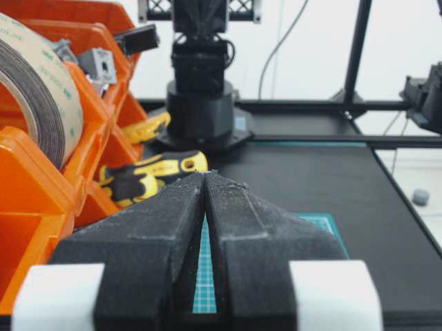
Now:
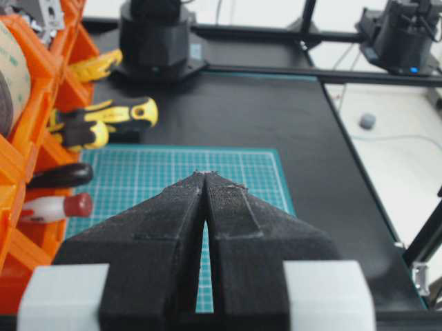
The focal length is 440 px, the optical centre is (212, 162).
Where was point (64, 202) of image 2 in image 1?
hidden
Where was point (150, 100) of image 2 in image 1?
[199, 153]
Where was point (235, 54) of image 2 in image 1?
[280, 126]
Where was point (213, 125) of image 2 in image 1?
[261, 192]
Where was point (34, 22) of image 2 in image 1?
[88, 75]
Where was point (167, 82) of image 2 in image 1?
[213, 152]
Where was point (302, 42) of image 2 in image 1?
[346, 112]
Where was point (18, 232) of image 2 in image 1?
hidden
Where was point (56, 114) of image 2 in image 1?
[105, 170]
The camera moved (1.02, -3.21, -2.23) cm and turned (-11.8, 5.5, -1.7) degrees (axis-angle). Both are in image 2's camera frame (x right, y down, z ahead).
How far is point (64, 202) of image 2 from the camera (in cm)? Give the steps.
Match in image 1: hidden, so can't triangulate
Estimated depth ≈ 32.2 cm
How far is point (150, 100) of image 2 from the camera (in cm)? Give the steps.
Match in image 1: (199, 153)
Lens distortion: small
Without the rotation = (199, 153) rotated by (11.8, -5.5, 1.7) degrees = (157, 59)
Disparity in y = 59 − 100 = -41 px
Pixels from centre = 59 − 162 = -103 px
Depth = (focal length × move down − pixels from centre × move ahead) ÷ disparity = (440 × (-3.21) − (-103) × (-2.23)) ÷ (-41) = (-1412.4 − 229.69) ÷ (-41) = -1642.09 ÷ (-41) = 40.1 cm
